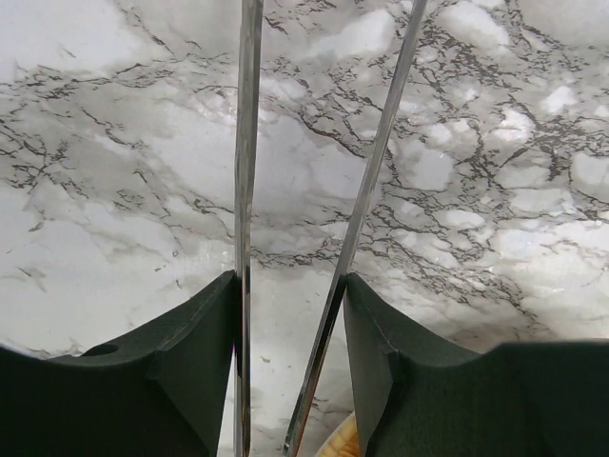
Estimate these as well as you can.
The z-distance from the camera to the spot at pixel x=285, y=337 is 21.5 centimeters.
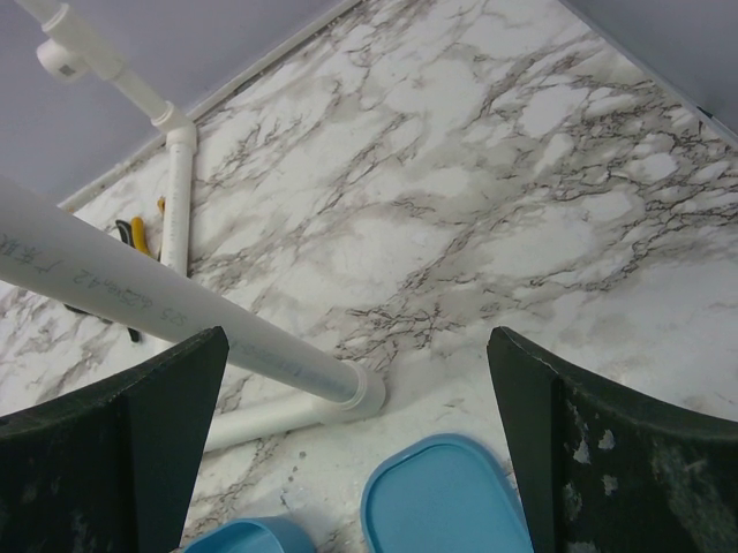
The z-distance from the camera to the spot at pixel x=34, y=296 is 56.6 centimeters.
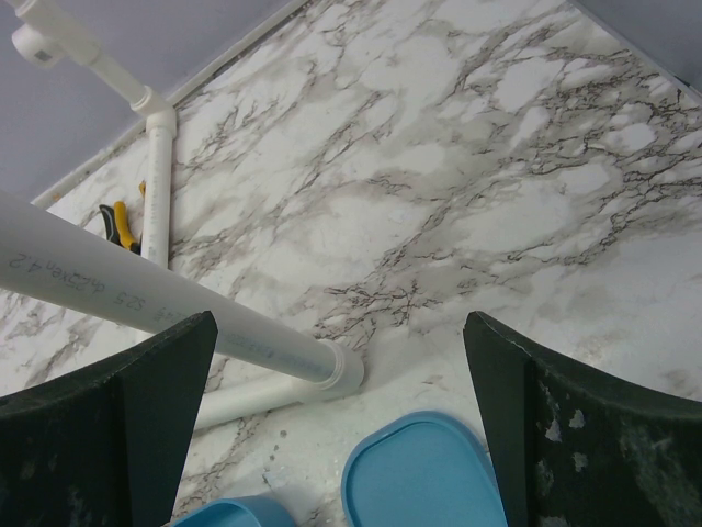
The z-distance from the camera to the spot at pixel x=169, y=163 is 49.1 centimeters.
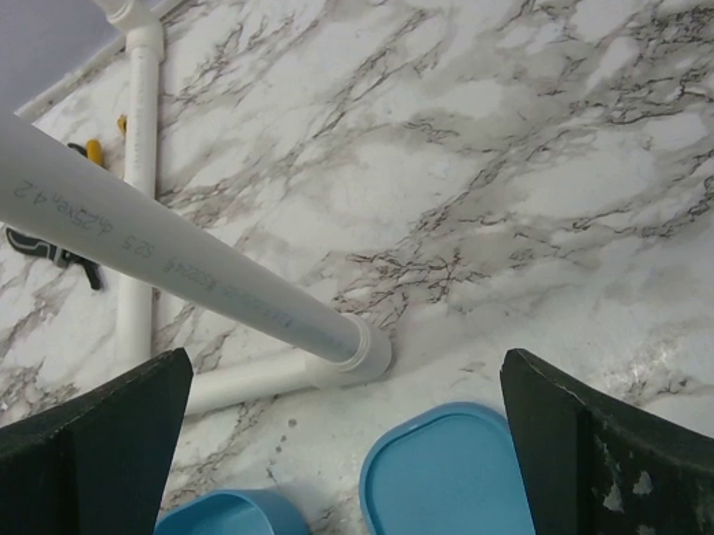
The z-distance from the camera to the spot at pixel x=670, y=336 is 27.3 centimeters.
